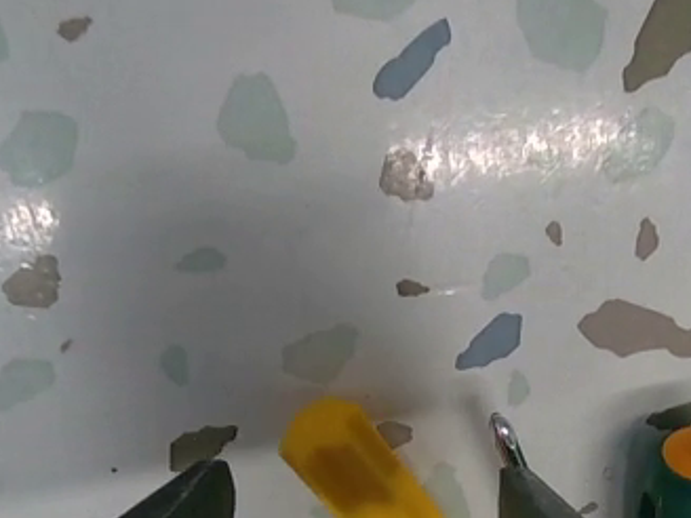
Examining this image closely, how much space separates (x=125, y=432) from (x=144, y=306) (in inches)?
1.07

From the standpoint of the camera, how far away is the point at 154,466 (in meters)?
0.163

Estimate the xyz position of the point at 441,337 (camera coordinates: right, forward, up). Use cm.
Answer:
(1.9, 16.2, -1.6)

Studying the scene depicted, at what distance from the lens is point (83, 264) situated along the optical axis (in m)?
0.146

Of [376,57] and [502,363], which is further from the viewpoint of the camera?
[502,363]

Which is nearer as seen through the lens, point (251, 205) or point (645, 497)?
point (251, 205)

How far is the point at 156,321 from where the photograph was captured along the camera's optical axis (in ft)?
0.497

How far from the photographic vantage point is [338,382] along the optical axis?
0.162 m

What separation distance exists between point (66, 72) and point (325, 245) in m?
0.050

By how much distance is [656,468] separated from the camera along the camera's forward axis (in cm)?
16.7

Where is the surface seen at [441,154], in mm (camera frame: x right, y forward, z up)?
(17, 148, 18)

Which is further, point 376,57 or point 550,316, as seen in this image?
point 550,316

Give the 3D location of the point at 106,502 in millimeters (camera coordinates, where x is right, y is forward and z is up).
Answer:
(-48, 165, -49)

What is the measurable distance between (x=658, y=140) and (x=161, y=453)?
0.113m

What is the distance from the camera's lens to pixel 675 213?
0.160m

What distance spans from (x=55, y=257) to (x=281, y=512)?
2.77 inches

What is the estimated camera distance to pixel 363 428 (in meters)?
0.158

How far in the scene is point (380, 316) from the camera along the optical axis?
0.158 meters

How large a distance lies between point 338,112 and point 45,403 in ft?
0.249

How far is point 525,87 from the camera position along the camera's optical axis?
0.145 m
